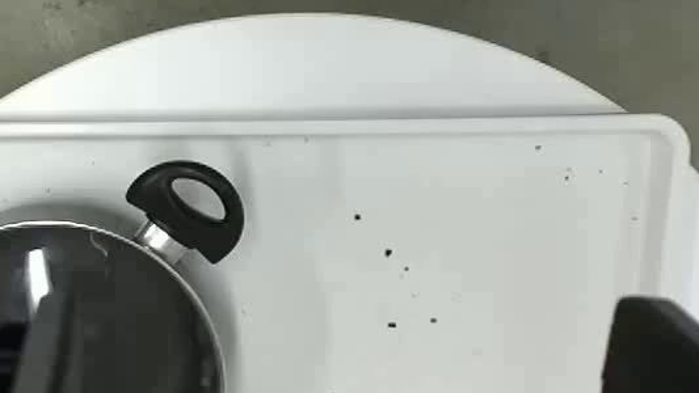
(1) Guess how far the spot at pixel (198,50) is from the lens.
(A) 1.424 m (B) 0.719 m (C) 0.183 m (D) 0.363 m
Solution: (B)
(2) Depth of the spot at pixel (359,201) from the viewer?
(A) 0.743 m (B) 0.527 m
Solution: (A)
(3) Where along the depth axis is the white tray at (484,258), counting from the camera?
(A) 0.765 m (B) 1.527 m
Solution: (A)
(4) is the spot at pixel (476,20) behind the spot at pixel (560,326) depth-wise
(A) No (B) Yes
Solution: (B)
